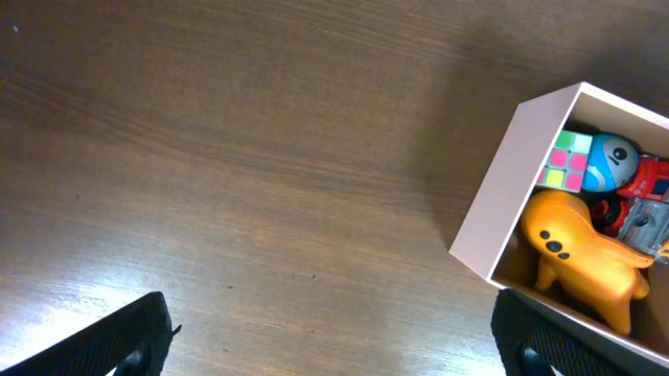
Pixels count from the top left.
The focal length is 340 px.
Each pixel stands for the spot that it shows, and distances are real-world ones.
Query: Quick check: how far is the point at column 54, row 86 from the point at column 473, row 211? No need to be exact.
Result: 50 centimeters.
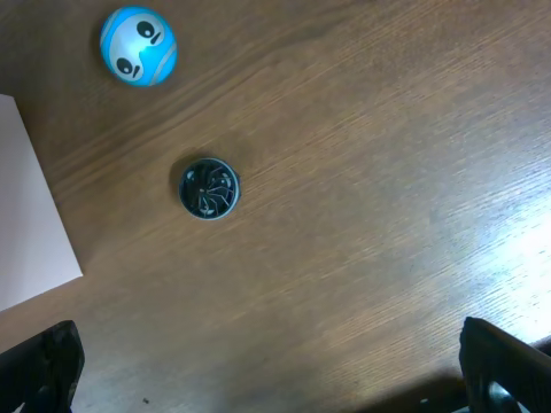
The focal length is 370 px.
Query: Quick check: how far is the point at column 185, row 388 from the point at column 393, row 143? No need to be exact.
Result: 30 centimeters.
